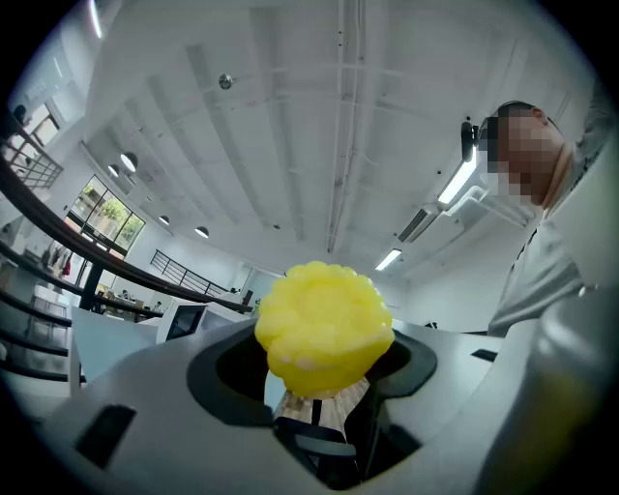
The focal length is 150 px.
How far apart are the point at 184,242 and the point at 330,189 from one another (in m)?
6.78

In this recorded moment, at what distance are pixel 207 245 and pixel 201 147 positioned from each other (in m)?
3.97

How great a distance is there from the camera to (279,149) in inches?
91.01

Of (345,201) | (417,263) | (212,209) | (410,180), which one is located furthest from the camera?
(212,209)

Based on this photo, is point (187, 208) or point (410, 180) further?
point (187, 208)

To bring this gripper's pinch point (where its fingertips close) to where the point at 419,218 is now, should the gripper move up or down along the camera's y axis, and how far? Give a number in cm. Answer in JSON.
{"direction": "up", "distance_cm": 47.0}

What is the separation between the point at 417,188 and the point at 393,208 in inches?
25.68

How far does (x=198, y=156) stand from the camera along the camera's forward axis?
294.6cm

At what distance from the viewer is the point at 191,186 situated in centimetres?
398.0

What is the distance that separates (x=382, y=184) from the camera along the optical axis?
2.32 metres

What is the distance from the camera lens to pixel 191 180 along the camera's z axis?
371.1 cm

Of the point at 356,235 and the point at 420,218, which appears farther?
the point at 356,235

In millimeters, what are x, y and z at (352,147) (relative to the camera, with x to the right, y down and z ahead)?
(596, -1440, 1850)

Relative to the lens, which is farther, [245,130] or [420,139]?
[245,130]

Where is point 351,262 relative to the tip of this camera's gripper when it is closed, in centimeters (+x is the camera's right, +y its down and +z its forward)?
(135.1, 50.4, 473.1)

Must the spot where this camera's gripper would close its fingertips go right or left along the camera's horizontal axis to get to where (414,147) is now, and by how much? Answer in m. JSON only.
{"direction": "right", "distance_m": 1.444}

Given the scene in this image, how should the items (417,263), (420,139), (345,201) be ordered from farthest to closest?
1. (417,263)
2. (345,201)
3. (420,139)

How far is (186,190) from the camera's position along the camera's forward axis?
409.1 cm

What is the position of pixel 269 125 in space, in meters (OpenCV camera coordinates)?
(-0.702, -2.020, 1.975)

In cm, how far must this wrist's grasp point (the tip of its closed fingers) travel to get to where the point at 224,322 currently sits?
124.5

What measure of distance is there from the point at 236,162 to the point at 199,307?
347.8 cm

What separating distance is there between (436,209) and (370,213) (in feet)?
4.70

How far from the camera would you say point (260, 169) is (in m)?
3.06

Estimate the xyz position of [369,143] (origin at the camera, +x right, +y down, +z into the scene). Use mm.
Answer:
(861, -1517, 1813)

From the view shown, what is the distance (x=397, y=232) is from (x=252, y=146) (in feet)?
12.20

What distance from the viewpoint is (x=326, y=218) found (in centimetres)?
378.6

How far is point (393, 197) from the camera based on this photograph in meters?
2.46
